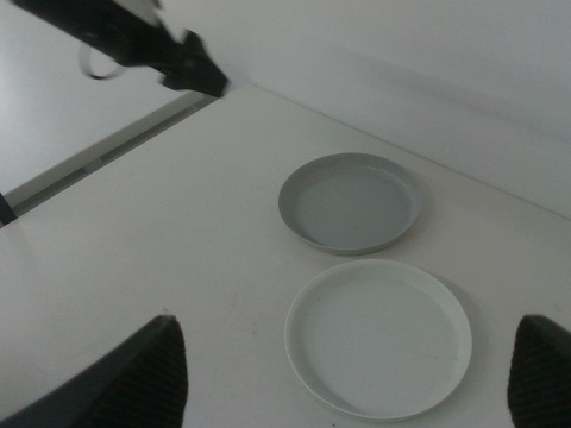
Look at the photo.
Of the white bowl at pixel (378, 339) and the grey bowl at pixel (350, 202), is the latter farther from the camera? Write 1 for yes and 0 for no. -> 1
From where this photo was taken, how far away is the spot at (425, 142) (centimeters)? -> Looks like 75.2 centimeters.
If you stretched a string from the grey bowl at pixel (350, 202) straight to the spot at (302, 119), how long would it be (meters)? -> Best guess: 0.220 meters.
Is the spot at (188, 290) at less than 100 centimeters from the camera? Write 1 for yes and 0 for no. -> 1
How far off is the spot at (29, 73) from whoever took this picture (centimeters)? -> I'd estimate 103.8 centimeters.
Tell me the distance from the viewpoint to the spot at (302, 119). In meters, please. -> 0.874 meters, roughly.
